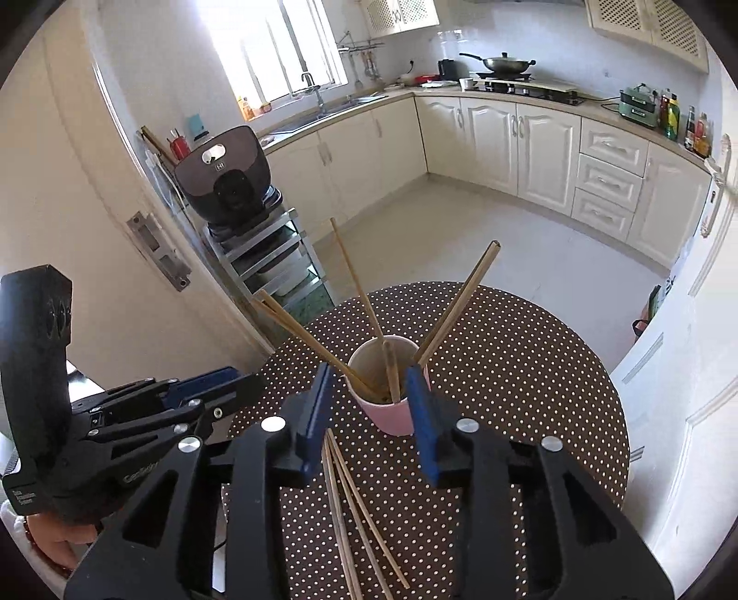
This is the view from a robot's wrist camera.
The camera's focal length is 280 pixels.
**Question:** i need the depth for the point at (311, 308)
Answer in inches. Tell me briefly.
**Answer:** Somewhere near 44.9 in.

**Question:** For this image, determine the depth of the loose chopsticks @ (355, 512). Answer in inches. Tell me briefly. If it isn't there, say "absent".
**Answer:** It's roughly 10.1 in from the lens.

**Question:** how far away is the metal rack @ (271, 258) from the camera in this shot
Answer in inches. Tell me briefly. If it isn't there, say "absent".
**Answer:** The depth is 35.9 in.

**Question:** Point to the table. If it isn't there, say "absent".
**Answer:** (530, 392)

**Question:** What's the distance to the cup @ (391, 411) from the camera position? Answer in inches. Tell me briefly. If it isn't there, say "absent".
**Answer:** About 9.8 in from the camera.

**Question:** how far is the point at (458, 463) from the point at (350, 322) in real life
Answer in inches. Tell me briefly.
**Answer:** ~15.5 in

